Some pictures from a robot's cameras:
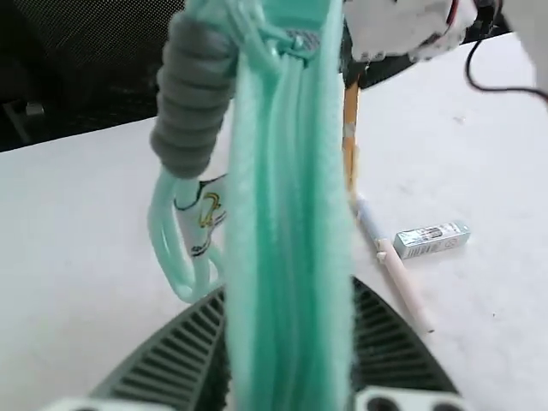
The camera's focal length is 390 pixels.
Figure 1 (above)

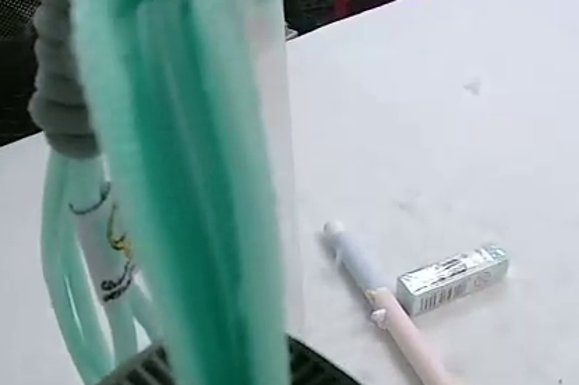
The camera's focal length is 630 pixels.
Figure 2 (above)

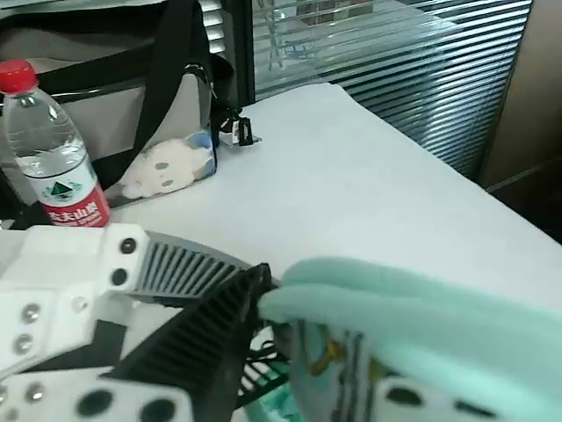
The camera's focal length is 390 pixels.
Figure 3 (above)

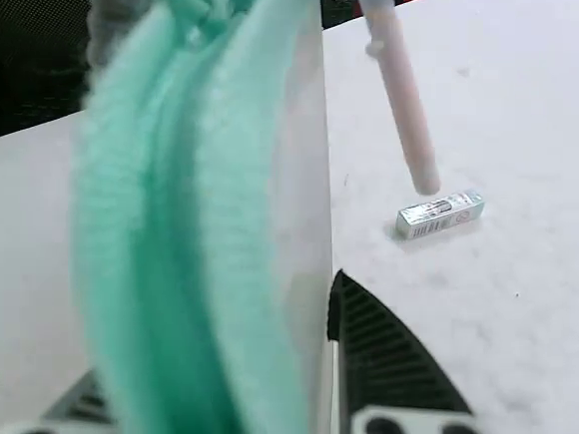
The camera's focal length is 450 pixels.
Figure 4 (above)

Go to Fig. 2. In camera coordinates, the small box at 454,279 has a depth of 32.2 centimeters.
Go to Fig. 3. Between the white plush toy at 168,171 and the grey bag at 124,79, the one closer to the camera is the grey bag.
